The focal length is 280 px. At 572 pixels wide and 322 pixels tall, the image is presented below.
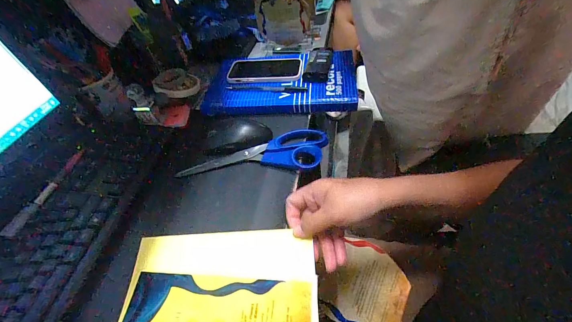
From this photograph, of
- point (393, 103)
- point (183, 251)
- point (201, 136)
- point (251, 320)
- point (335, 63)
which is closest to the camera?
point (251, 320)

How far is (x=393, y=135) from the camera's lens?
468 mm

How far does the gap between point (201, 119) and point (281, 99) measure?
0.499 feet

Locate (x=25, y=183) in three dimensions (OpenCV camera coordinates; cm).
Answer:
(-35.8, 3.1, 39.6)

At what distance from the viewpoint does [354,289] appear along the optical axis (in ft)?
1.53

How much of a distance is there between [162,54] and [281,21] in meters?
0.27

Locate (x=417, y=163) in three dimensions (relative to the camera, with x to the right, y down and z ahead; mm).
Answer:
(227, 5, 481)

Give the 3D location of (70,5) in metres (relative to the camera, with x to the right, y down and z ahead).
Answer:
(-0.356, -0.259, 0.467)

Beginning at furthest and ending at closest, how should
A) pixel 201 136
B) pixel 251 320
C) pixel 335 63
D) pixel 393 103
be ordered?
pixel 335 63 → pixel 201 136 → pixel 393 103 → pixel 251 320

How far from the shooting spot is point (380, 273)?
0.46 m

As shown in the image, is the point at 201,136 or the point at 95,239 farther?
the point at 201,136

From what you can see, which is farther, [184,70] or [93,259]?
[184,70]

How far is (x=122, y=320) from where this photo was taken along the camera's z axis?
1.025ft

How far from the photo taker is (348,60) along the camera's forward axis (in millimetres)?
546

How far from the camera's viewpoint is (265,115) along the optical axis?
50.8cm

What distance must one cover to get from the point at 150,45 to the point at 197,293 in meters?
0.49

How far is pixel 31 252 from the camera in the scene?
0.35m

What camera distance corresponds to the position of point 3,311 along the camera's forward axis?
307 mm

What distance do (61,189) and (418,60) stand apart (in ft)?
1.70

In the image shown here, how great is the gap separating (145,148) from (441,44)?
458mm

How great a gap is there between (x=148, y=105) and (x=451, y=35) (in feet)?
1.56

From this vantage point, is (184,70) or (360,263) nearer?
(360,263)

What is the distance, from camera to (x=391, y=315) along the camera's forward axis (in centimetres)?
42.4
